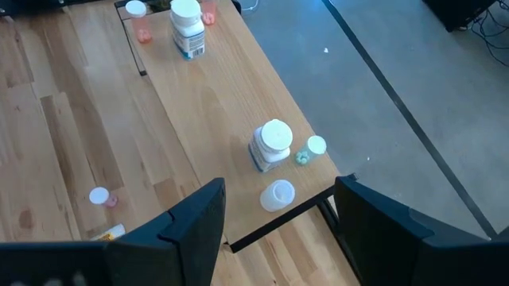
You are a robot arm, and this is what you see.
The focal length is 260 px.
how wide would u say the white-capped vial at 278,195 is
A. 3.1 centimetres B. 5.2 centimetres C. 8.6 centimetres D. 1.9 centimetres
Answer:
A
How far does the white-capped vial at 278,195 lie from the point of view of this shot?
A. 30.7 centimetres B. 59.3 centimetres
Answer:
A
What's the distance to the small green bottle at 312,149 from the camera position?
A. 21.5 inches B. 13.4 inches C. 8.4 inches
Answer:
B
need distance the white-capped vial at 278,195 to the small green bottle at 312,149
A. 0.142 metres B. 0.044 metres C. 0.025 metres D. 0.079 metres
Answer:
D
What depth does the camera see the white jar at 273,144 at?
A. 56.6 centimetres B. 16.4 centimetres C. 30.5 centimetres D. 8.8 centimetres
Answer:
C
